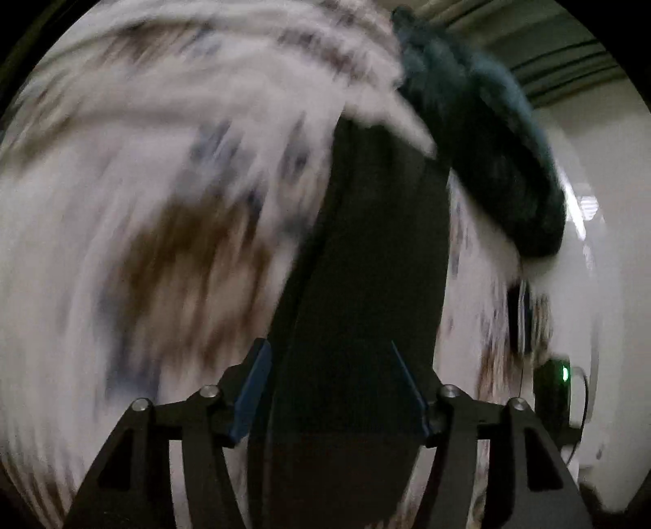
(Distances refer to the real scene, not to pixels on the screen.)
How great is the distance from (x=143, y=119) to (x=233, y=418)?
26.1cm

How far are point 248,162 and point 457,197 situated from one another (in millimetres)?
461

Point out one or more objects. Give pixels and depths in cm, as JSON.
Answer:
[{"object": "white floral blanket", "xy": [142, 204], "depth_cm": 15.7}, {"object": "dark folded cloth garment", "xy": [366, 261], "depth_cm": 27.7}]

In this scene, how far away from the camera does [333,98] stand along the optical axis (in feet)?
1.05

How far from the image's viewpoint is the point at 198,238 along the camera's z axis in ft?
0.60

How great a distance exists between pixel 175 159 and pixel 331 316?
210 mm

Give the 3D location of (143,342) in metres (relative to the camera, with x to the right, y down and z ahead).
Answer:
(-0.140, 0.051, 0.145)

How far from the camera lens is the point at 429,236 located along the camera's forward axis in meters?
0.36

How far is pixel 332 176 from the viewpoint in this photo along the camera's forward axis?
28.3 centimetres

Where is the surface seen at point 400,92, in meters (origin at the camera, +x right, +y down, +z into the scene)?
(0.162, -0.416, 0.443)

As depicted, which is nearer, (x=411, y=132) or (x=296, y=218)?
(x=296, y=218)

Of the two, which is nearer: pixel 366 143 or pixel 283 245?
pixel 283 245

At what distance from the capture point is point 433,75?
45.1 centimetres

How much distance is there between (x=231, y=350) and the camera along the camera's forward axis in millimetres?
187

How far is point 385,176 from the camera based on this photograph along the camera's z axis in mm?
327

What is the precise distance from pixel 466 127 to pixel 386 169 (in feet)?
1.06

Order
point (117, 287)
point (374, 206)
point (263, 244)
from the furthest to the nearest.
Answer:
point (374, 206), point (263, 244), point (117, 287)

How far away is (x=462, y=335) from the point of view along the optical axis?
40.9cm
